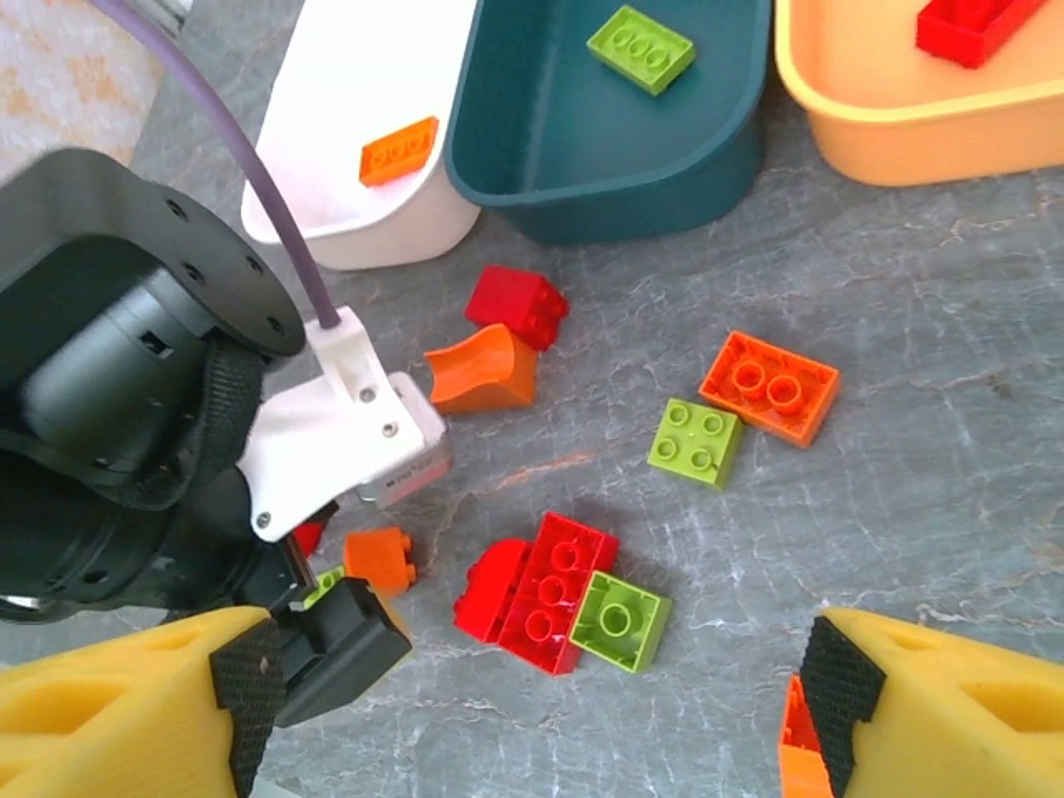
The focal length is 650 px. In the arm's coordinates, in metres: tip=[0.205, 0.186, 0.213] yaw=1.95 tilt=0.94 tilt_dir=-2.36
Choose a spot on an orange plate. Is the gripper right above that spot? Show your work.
Orange plate: at (770, 386)
Spot straight below the gripper: (781, 645)
Offset right in the image ~ 0.012 m
Offset up in the image ~ 0.101 m
Image right, in the arm's axes = (cos(yaw), sin(yaw)) = (cos(1.95), sin(1.95)) = (-0.370, 0.929)
Image up, in the arm's axes = (-sin(yaw), cos(yaw)) = (-0.929, -0.370)
Move = offset right * image right + offset up * image up = 0.012 * (-0.370, 0.929) + 0.101 * (-0.929, -0.370) = (-0.098, -0.026) m
Target = tip + move = (0.205, 0.186) + (-0.098, -0.026) = (0.107, 0.160) m
Length of the move = sqrt((-0.098)**2 + (-0.026)**2) = 0.101 m
Lined up (within 0.02 m)? 0.101 >= 0.02, so no
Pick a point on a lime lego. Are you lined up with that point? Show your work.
Lime lego: at (620, 620)
Spot straight below the gripper: (781, 645)
Offset right in the image ~ -0.062 m
Offset up in the image ~ 0.011 m
Image right, in the arm's axes = (cos(yaw), sin(yaw)) = (cos(1.95), sin(1.95)) = (-0.370, 0.929)
Image up, in the arm's axes = (-sin(yaw), cos(yaw)) = (-0.929, -0.370)
Move = offset right * image right + offset up * image up = -0.062 * (-0.370, 0.929) + 0.011 * (-0.929, -0.370) = (0.013, -0.062) m
Target = tip + move = (0.205, 0.186) + (0.013, -0.062) = (0.218, 0.124) m
Length of the move = sqrt(0.013**2 + (-0.062)**2) = 0.063 m
Lined up (within 0.02 m)? 0.063 >= 0.02, so no
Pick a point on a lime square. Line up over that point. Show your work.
Lime square: at (695, 441)
Spot straight below the gripper: (781, 645)
Offset right in the image ~ -0.022 m
Offset up in the image ~ 0.083 m
Image right, in the arm's axes = (cos(yaw), sin(yaw)) = (cos(1.95), sin(1.95)) = (-0.370, 0.929)
Image up, in the arm's axes = (-sin(yaw), cos(yaw)) = (-0.929, -0.370)
Move = offset right * image right + offset up * image up = -0.022 * (-0.370, 0.929) + 0.083 * (-0.929, -0.370) = (-0.069, -0.051) m
Target = tip + move = (0.205, 0.186) + (-0.069, -0.051) = (0.136, 0.135) m
Length of the move = sqrt((-0.069)**2 + (-0.051)**2) = 0.086 m
Lined up before moving (within 0.02 m)? 0.086 >= 0.02, so no
